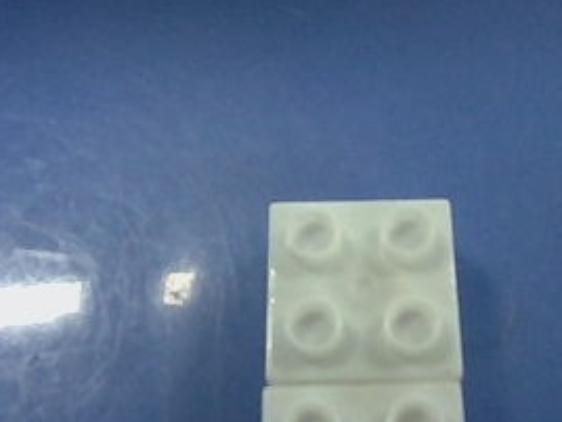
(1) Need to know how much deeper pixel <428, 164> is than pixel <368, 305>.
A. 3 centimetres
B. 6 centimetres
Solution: A.
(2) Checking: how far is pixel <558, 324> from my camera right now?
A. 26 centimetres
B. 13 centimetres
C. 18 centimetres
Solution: C.
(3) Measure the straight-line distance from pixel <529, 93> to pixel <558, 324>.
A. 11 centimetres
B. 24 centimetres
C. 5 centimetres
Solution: C.
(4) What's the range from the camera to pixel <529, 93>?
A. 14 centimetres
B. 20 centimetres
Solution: B.
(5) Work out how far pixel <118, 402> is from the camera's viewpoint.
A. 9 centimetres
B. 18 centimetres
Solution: B.
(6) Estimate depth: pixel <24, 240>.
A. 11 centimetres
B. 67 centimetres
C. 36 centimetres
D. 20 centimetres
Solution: D.
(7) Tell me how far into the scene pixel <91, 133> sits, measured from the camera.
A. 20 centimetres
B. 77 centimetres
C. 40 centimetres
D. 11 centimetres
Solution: A.
